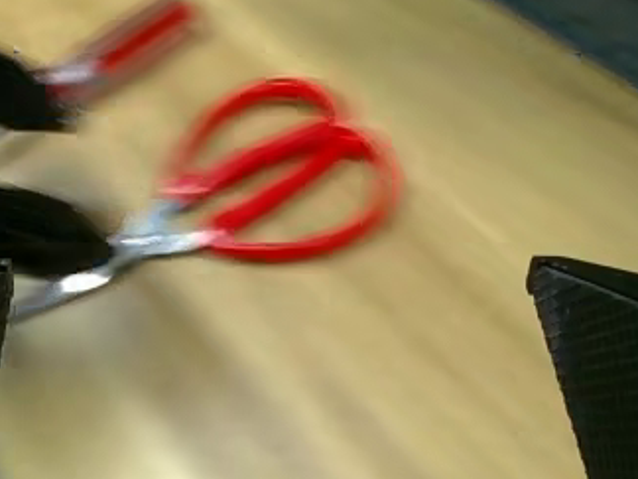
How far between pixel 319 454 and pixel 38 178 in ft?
0.541

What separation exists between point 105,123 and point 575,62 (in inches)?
8.08

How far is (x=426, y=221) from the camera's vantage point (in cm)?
30.4

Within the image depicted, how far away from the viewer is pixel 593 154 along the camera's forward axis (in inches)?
12.62

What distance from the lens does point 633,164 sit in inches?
12.47

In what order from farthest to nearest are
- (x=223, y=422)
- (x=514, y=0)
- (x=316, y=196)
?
(x=514, y=0) → (x=316, y=196) → (x=223, y=422)

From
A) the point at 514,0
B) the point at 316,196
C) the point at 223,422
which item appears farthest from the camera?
the point at 514,0

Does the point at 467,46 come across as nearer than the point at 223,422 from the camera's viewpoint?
No

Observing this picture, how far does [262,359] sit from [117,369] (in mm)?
51

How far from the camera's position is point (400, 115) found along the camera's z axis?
0.335 metres

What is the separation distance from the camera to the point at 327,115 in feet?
1.085

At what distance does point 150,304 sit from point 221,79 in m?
0.118

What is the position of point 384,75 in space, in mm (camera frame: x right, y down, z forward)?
(28, -72, 348)

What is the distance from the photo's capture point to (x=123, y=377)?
267 millimetres

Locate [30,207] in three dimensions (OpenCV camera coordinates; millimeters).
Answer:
(-87, -9, 226)

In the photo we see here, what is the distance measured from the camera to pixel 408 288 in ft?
0.942

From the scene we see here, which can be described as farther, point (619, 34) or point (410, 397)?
point (619, 34)

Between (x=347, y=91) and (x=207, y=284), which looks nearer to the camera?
(x=207, y=284)

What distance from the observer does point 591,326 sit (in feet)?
0.315

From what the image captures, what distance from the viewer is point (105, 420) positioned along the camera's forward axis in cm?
25.8

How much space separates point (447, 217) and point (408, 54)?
91 mm

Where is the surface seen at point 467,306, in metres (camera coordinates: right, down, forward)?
(0.051, 0.023, 0.283)

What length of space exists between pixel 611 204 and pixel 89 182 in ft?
0.667
